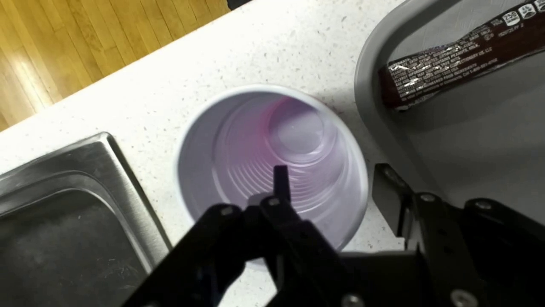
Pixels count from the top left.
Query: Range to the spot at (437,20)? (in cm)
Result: 20.8 cm, roughly.
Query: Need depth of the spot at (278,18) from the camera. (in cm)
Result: Around 23.0 cm.
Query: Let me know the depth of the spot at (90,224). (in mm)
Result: I'd estimate 320 mm.
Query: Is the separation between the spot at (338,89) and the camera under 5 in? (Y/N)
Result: N.
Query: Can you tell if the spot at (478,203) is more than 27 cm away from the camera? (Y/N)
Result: N.
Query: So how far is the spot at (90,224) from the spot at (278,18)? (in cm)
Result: That's roughly 27.3 cm.
